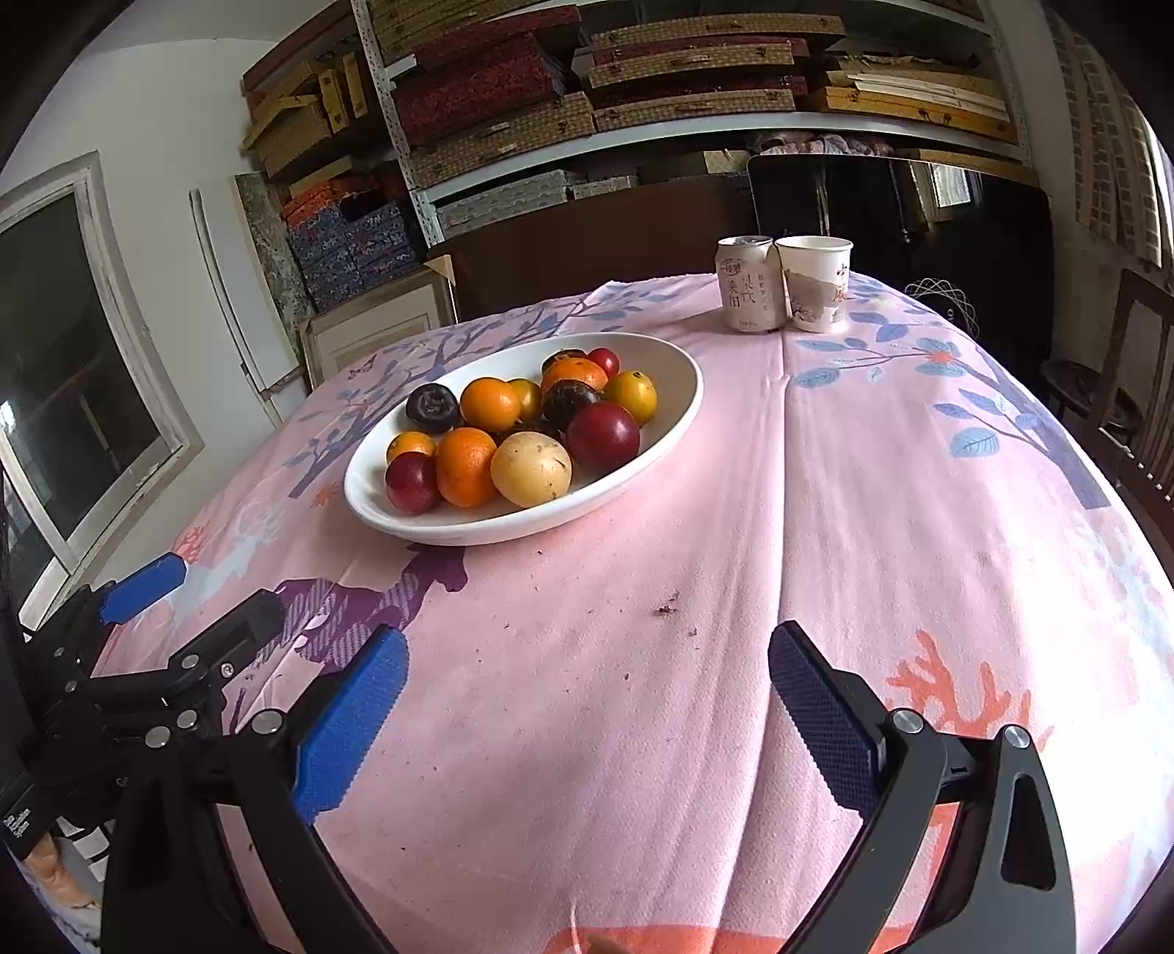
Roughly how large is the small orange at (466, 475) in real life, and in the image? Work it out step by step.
True size ≈ 4.5 cm
Opposite edges: (465, 427), (467, 506)
Size in pixels = sqrt((467 - 465)^2 + (506 - 427)^2) = 79 px
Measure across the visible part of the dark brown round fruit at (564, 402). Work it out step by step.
True size ≈ 3.3 cm
Opposite edges: (546, 419), (586, 383)
Size in pixels = sqrt((586 - 546)^2 + (419 - 383)^2) = 54 px
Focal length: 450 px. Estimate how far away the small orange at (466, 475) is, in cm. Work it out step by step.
Distance from the camera = focal length * true size / size in pixels = 450 * 4.5 / 79 = 25.6 cm
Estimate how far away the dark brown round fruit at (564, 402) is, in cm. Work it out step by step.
Distance from the camera = focal length * true size / size in pixels = 450 * 3.3 / 54 = 27.5 cm
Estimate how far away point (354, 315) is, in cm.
124.3
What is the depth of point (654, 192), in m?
0.957
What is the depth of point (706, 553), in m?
0.205
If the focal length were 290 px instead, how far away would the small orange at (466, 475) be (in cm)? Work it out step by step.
Distance from the camera = focal length * true size / size in pixels = 290 * 4.5 / 79 = 16.5 cm
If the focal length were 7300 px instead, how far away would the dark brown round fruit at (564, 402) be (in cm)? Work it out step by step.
Distance from the camera = focal length * true size / size in pixels = 7300 * 3.3 / 54 = 446.1 cm
